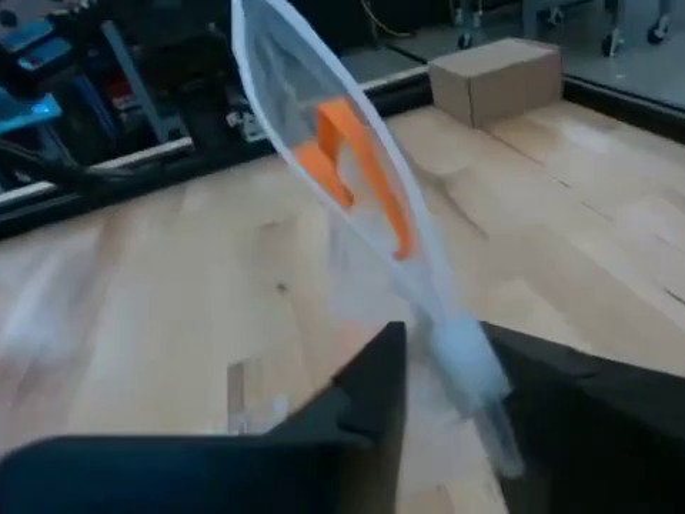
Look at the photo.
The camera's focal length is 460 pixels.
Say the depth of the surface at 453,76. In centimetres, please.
47.0 centimetres
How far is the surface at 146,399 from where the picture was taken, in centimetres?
26.5 centimetres
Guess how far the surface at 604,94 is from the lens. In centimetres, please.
40.3 centimetres
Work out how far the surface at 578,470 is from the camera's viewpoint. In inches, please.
1.9 inches
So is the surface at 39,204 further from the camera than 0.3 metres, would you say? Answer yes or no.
yes
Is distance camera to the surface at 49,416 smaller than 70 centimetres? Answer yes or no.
yes
